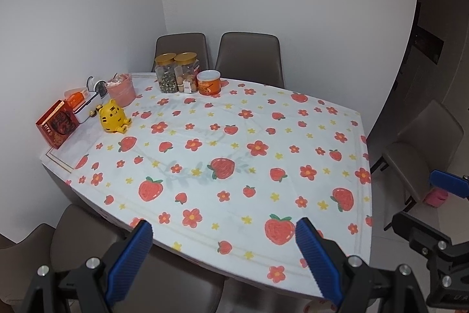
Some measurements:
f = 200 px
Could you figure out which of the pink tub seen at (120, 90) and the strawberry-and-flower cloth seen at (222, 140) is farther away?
pink tub
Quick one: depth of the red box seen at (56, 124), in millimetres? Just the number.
652
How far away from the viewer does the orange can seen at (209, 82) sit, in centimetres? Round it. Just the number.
77
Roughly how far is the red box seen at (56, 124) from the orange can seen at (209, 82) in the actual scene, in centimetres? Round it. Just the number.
72
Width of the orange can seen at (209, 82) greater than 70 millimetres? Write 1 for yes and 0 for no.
1
